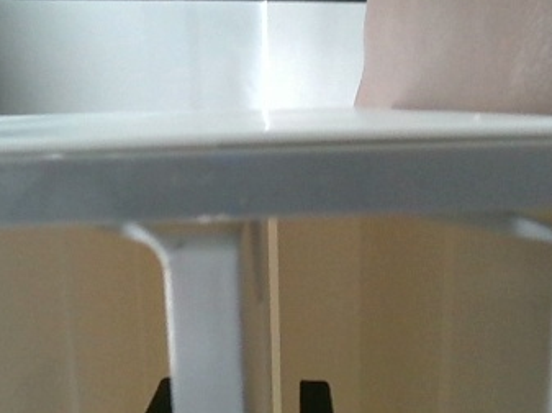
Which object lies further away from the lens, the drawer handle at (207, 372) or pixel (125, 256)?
The more distant is pixel (125, 256).
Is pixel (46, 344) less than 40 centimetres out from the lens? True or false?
True
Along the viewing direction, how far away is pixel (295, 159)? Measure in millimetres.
90 millimetres.
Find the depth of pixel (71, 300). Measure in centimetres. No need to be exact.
It's 21 centimetres away.
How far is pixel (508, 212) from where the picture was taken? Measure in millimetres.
Roughly 103 millimetres from the viewpoint.
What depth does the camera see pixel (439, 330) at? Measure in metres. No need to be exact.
It's 0.25 metres away.
